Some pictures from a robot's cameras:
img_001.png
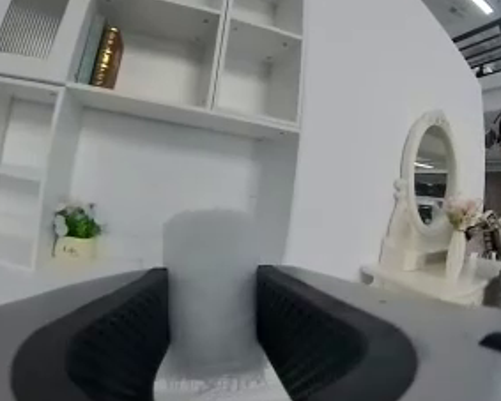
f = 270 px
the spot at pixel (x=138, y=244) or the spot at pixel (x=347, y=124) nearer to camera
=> the spot at pixel (x=138, y=244)
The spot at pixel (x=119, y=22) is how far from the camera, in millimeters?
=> ~710 millimetres
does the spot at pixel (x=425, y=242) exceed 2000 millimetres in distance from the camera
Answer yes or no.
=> no
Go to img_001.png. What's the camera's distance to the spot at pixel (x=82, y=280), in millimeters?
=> ~642 millimetres
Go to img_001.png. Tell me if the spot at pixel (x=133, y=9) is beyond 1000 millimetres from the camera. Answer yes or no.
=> no
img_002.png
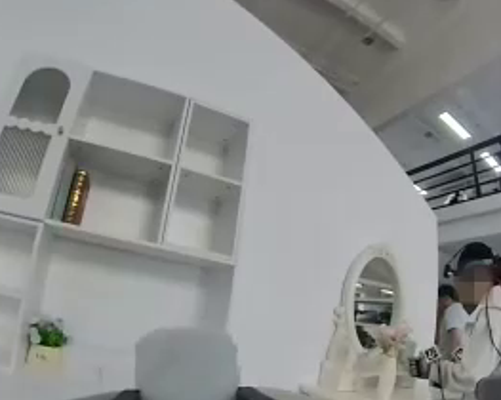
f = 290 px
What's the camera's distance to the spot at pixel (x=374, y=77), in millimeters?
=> ~5941 millimetres
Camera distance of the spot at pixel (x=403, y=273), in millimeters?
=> ~1940 millimetres
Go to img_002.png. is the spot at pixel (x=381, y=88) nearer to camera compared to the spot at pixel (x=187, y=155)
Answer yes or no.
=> no
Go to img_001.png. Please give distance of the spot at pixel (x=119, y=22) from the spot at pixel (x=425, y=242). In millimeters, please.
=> ~1828 millimetres
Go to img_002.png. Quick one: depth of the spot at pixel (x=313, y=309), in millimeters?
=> ~1489 millimetres
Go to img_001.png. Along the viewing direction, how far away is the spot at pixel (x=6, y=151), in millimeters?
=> ~675 millimetres
